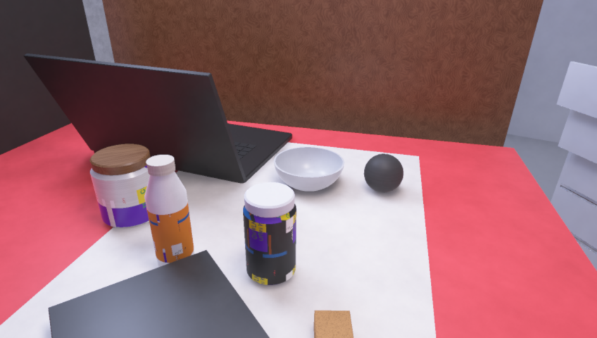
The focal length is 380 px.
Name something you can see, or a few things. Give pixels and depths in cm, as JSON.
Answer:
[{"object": "bottle", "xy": [167, 211], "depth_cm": 44.1}, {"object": "laptop", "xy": [157, 115], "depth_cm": 62.4}, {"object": "jar", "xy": [121, 184], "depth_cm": 52.4}, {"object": "bowl", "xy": [308, 166], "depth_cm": 72.2}]

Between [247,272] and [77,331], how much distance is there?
18.2 cm

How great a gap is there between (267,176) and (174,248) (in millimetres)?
277

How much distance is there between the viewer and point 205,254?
0.47m

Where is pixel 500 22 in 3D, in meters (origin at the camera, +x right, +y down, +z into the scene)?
(0.445, -0.321, 0.844)

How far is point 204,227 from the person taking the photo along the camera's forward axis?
56.7cm

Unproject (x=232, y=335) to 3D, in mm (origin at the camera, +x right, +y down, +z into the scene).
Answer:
(-63, 159, 367)

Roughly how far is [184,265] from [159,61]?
784 millimetres

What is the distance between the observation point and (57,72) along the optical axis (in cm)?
63.3

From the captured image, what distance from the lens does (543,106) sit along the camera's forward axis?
243.6cm

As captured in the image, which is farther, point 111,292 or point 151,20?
point 151,20

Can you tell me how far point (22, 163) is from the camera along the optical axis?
75.1 cm

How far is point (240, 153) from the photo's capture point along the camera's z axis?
769mm

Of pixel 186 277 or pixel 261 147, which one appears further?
pixel 261 147

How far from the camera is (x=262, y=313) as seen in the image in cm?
42.3

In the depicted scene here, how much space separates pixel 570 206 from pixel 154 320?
1.42 metres

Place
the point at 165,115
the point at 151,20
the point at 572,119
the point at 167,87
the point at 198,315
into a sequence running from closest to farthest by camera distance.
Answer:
1. the point at 198,315
2. the point at 167,87
3. the point at 165,115
4. the point at 151,20
5. the point at 572,119

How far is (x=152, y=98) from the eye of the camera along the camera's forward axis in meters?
0.60
